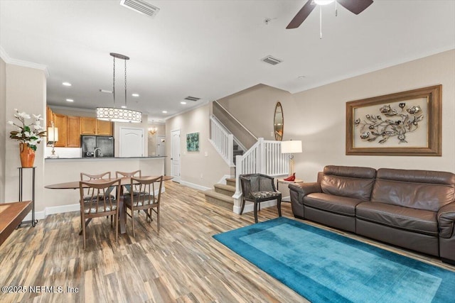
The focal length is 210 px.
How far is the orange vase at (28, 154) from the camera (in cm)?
343.8
